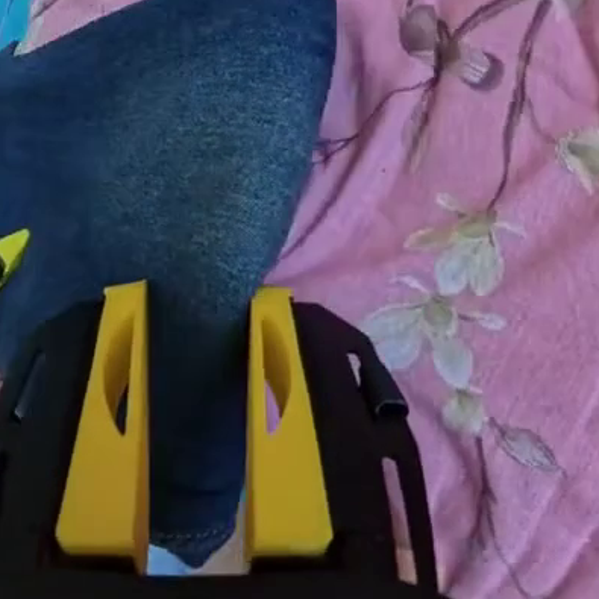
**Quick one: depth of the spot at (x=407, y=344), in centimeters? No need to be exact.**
about 15 cm

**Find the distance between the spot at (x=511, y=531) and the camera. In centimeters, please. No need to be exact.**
about 13 cm

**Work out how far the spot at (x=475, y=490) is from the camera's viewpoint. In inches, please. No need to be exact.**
about 5 in

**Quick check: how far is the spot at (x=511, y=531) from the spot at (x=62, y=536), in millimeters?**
about 138 mm

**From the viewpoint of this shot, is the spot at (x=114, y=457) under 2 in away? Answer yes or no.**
no

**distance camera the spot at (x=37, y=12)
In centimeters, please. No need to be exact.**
about 44 cm

